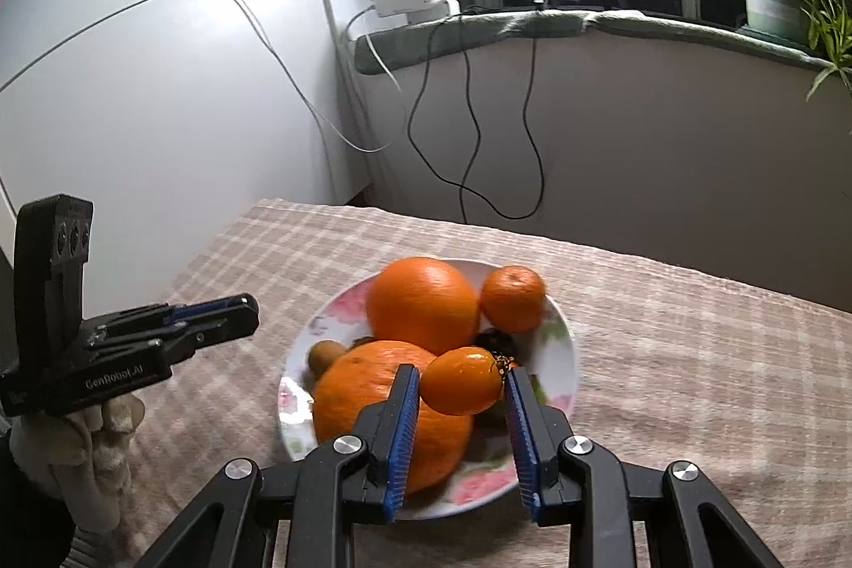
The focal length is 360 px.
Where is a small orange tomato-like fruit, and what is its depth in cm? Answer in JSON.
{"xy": [460, 381], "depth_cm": 11.6}
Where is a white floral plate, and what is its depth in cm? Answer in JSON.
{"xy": [486, 474], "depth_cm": 15.4}
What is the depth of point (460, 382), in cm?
11.6
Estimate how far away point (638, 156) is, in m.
0.471
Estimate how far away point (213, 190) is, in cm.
44.9
